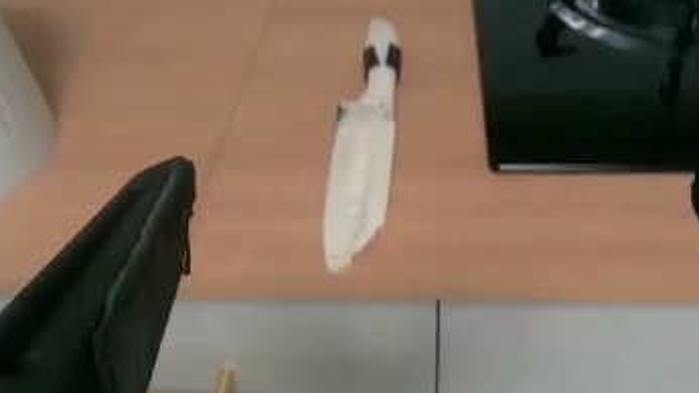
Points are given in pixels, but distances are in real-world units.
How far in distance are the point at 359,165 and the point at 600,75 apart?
22.6cm

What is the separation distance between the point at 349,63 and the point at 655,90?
254 mm

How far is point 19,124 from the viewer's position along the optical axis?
0.465 metres

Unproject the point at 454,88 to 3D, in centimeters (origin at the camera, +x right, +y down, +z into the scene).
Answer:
(8.6, -8.8, 53.6)

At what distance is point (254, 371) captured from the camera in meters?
0.514

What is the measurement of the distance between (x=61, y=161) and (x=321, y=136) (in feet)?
0.627

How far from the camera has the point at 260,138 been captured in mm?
508

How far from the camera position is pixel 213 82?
56.4cm

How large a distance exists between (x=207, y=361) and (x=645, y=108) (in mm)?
389

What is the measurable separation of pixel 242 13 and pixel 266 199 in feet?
0.847

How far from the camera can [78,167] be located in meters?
0.499

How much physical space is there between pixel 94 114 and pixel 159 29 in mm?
128

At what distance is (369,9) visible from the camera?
24.89 inches

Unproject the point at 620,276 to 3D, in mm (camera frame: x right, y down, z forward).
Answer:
(170, 50, 403)

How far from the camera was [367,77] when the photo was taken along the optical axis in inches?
21.11

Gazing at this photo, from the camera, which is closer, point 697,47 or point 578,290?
point 578,290

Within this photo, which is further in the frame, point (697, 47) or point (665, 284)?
point (697, 47)

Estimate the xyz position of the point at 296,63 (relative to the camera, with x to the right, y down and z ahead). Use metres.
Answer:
(-0.044, -0.114, 0.576)

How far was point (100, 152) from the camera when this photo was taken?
50.9 centimetres

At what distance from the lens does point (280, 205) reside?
0.456 m
